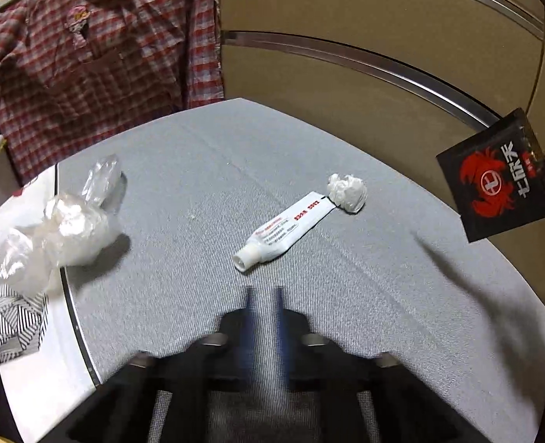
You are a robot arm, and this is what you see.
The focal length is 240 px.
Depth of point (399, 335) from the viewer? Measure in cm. 14 cm
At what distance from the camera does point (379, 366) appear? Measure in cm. 6 cm
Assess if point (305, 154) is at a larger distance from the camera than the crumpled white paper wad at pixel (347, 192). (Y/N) Y
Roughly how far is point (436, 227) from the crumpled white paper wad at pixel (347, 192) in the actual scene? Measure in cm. 12 cm
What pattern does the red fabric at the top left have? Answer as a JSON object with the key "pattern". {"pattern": "plaid"}
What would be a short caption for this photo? Small tube and crumpled wad on a gray surface
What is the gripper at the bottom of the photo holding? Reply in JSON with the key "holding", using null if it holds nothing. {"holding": null}
